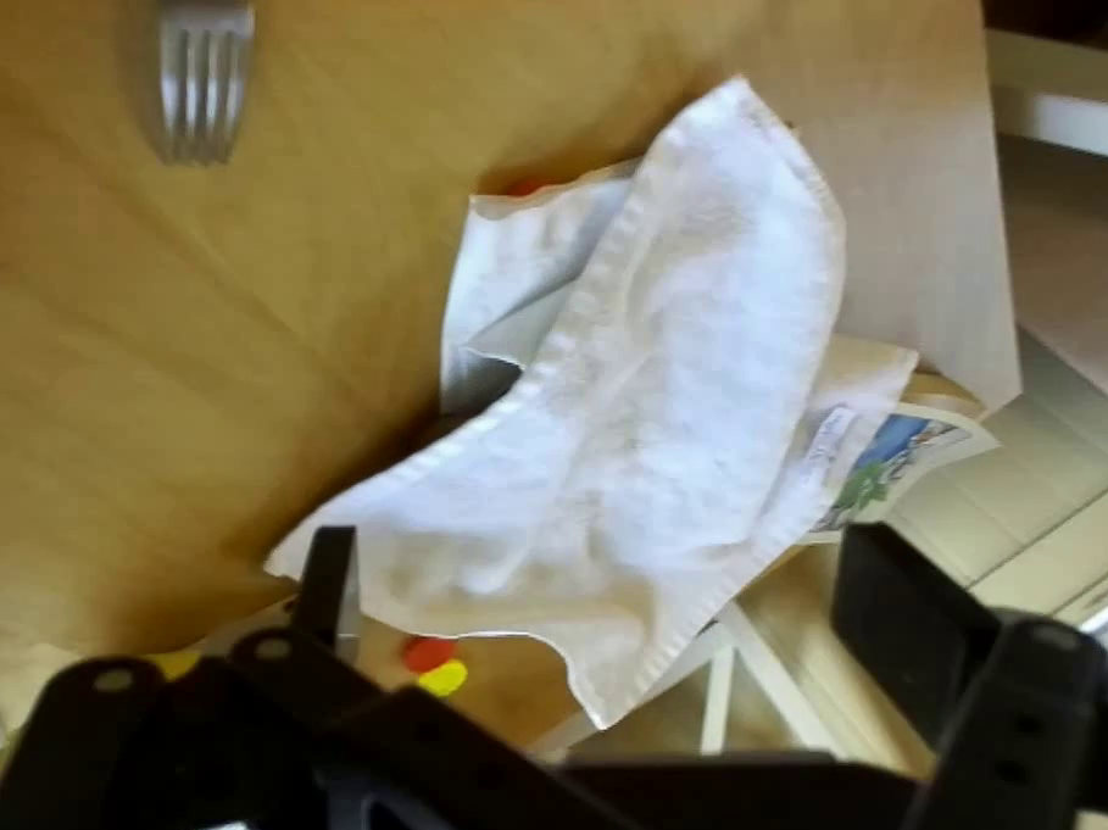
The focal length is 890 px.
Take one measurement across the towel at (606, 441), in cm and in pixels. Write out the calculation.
Physical span ≈ 29.3 cm
Endpoints: (481, 634), (799, 146)
Span in pixels = sqrt((799 - 481)^2 + (634 - 146)^2) = 582 px
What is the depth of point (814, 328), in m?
0.41
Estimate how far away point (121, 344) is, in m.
0.34
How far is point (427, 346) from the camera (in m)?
0.40
